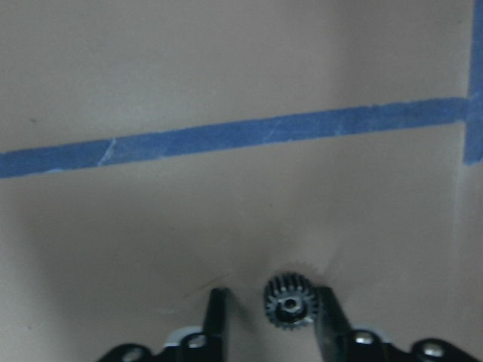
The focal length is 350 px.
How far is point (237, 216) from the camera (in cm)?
14.1
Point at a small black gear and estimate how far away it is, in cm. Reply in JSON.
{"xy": [290, 301], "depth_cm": 14.9}
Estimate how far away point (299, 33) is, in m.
0.12
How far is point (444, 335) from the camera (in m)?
0.16
